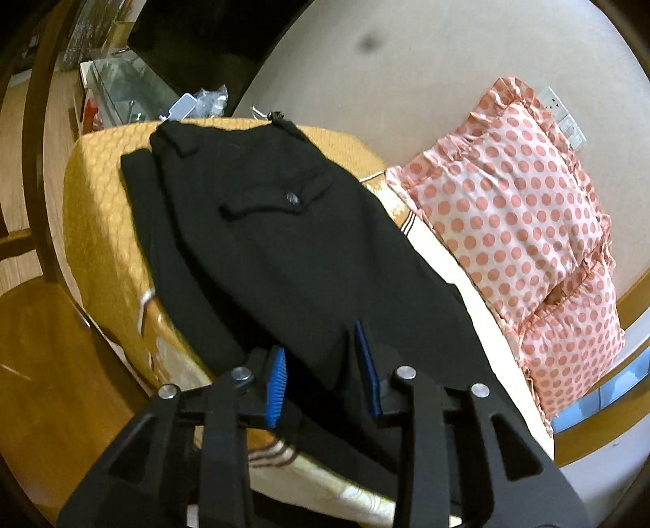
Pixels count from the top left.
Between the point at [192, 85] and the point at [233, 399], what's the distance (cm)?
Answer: 82.1
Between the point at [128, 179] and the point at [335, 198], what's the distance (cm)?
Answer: 16.2
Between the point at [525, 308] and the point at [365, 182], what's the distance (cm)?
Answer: 45.9
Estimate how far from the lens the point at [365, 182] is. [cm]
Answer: 37.9
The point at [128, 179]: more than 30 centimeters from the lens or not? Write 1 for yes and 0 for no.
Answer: 0
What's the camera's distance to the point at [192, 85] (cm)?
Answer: 52.3
